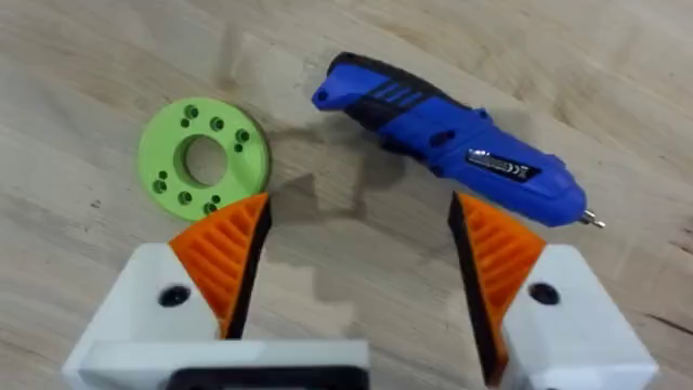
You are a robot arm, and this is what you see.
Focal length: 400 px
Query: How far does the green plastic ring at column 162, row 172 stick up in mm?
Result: I'd say 21 millimeters.
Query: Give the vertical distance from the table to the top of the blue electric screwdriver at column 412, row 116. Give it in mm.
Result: It reaches 43 millimeters.
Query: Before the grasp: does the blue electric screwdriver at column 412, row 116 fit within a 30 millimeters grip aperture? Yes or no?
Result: no
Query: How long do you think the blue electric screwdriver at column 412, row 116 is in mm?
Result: It comes to about 185 millimeters.
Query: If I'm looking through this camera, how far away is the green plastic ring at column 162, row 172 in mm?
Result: 272 millimeters or so.
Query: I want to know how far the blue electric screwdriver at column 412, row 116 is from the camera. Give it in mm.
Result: Depth: 251 millimeters.
